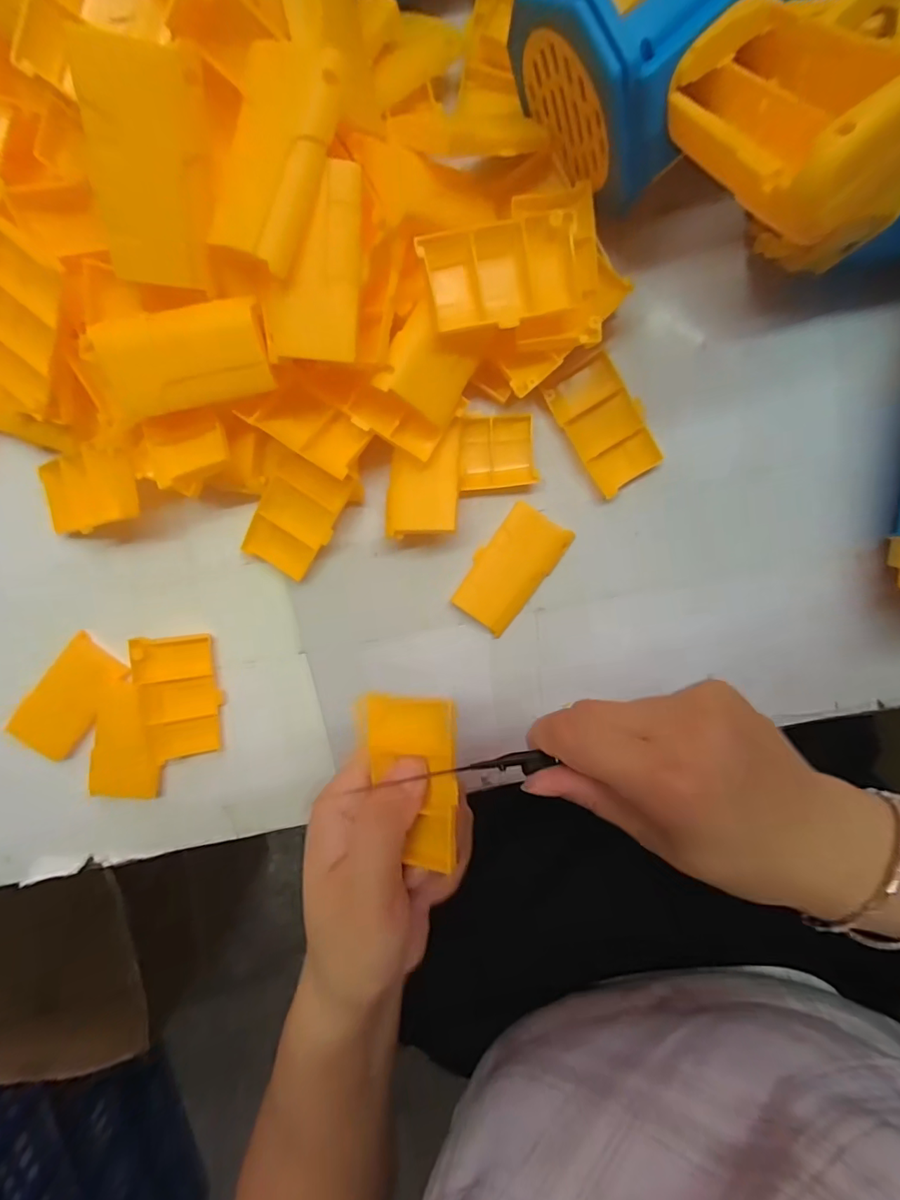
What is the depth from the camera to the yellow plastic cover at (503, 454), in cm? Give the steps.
Opposite edges: (499, 415), (499, 492)
Actual span across the line of sight ≈ 3.9 cm
Span in pixels = 492 - 415 = 77 px
Focal length ≈ 500 px
Depth = focal length · actual span / span in pixels = 500 · 3.9 / 77 = 25.3 cm
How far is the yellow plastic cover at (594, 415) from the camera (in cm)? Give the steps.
Opposite edges: (567, 363), (636, 479)
Actual span across the line of sight ≈ 6.8 cm
Span in pixels = √((636 - 567)² + (479 - 363)²) = 135 px
Depth = focal length · actual span / span in pixels = 500 · 6.8 / 135 = 25.2 cm
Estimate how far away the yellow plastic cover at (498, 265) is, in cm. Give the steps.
Opposite edges: (429, 289), (575, 259)
Actual span across the line of sight ≈ 6.0 cm
Span in pixels = √((575 - 429)² + (289 - 259)²) = 149 px
Depth = focal length · actual span / span in pixels = 500 · 6.0 / 149 = 20.1 cm
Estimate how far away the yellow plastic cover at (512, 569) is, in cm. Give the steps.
Opposite edges: (547, 517), (469, 617)
Actual span across the line of sight ≈ 6.6 cm
Span in pixels = √((547 - 469)² + (617 - 517)²) = 127 px
Depth = focal length · actual span / span in pixels = 500 · 6.6 / 127 = 26.0 cm
